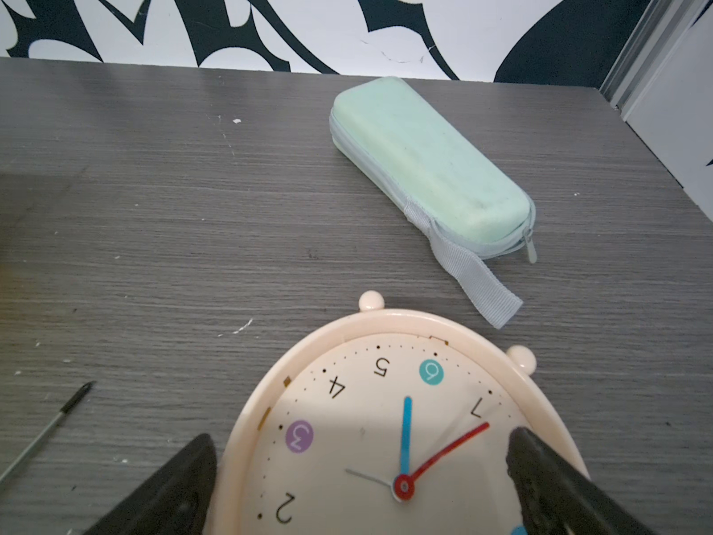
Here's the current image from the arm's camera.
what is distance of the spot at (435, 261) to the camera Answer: Approximately 19 centimeters.
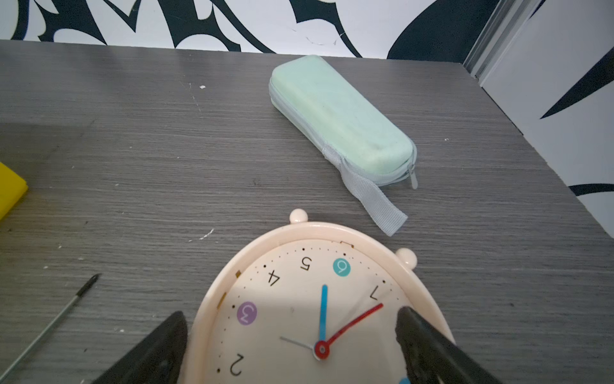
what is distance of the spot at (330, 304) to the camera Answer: Approximately 11 centimeters.
